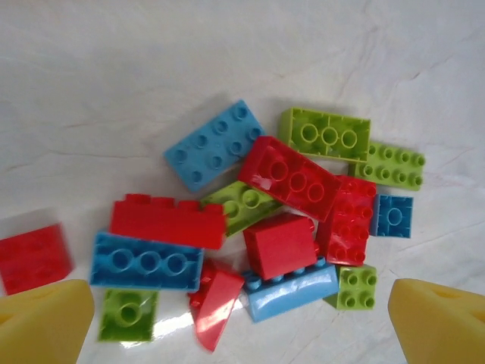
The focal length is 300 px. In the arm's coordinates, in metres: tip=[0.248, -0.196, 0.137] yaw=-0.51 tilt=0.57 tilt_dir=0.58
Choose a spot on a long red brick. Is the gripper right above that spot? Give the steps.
Long red brick: pixel (168, 220)
Spot straight below the gripper: (201, 253)
Offset right in the picture ≈ -0.017 m
Offset up in the picture ≈ 0.018 m
Picture right, in the arm's axes = (cos(yaw), sin(yaw)) = (cos(-0.51), sin(-0.51)) = (0.873, -0.488)
Picture up, in the arm's axes = (-sin(yaw), cos(yaw)) = (0.488, 0.873)
Move = offset right × picture right + offset up × picture up = -0.017 × (0.873, -0.488) + 0.018 × (0.488, 0.873) = (-0.006, 0.024) m
New position = tip + move = (0.248, -0.196) + (-0.006, 0.024) = (0.242, -0.172) m
Distance to move = √((-0.006)² + 0.024²) = 0.025 m
Lined up (within 0.02 m)? 0.025 ≥ 0.02, so no
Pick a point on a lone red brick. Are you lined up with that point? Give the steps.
Lone red brick: pixel (31, 258)
Spot straight below the gripper: (201, 253)
Offset right in the picture ≈ -0.091 m
Offset up in the picture ≈ -0.003 m
Picture right, in the arm's axes = (cos(yaw), sin(yaw)) = (cos(-0.51), sin(-0.51)) = (0.873, -0.488)
Picture up, in the arm's axes = (-sin(yaw), cos(yaw)) = (0.488, 0.873)
Move = offset right × picture right + offset up × picture up = -0.091 × (0.873, -0.488) + (-0.003) × (0.488, 0.873) = (-0.081, 0.042) m
New position = tip + move = (0.248, -0.196) + (-0.081, 0.042) = (0.167, -0.154) m
Distance to move = √((-0.081)² + 0.042²) = 0.091 m
Lined up (within 0.02 m)? 0.091 ≥ 0.02, so no
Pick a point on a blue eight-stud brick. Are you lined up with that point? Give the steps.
Blue eight-stud brick: pixel (213, 144)
Spot straight below the gripper: (201, 253)
Offset right in the picture ≈ 0.012 m
Offset up in the picture ≈ 0.064 m
Picture right, in the arm's axes = (cos(yaw), sin(yaw)) = (cos(-0.51), sin(-0.51)) = (0.873, -0.488)
Picture up, in the arm's axes = (-sin(yaw), cos(yaw)) = (0.488, 0.873)
Move = offset right × picture right + offset up × picture up = 0.012 × (0.873, -0.488) + 0.064 × (0.488, 0.873) = (0.042, 0.050) m
New position = tip + move = (0.248, -0.196) + (0.042, 0.050) = (0.290, -0.146) m
Distance to move = √(0.042² + 0.050²) = 0.065 m
Lined up (within 0.02 m)? 0.065 ≥ 0.02, so no
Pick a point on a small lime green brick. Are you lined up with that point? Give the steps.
Small lime green brick: pixel (356, 287)
Spot straight below the gripper: (201, 253)
Offset right in the picture ≈ 0.119 m
Offset up in the picture ≈ -0.037 m
Picture right, in the arm's axes = (cos(yaw), sin(yaw)) = (cos(-0.51), sin(-0.51)) = (0.873, -0.488)
Picture up, in the arm's axes = (-sin(yaw), cos(yaw)) = (0.488, 0.873)
Move = offset right × picture right + offset up × picture up = 0.119 × (0.873, -0.488) + (-0.037) × (0.488, 0.873) = (0.086, -0.090) m
New position = tip + move = (0.248, -0.196) + (0.086, -0.090) = (0.334, -0.286) m
Distance to move = √(0.086² + (-0.090)²) = 0.124 m
Lined up (within 0.02 m)? 0.124 ≥ 0.02, so no
